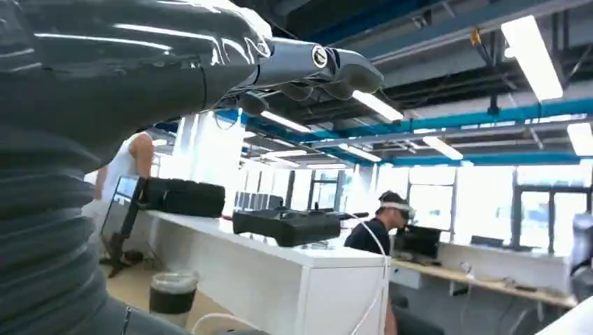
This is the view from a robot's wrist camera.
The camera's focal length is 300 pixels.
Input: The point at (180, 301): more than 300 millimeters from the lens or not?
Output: yes
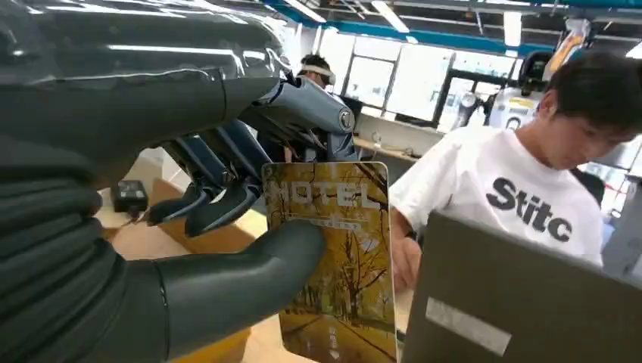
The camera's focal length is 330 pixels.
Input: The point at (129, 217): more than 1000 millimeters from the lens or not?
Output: no
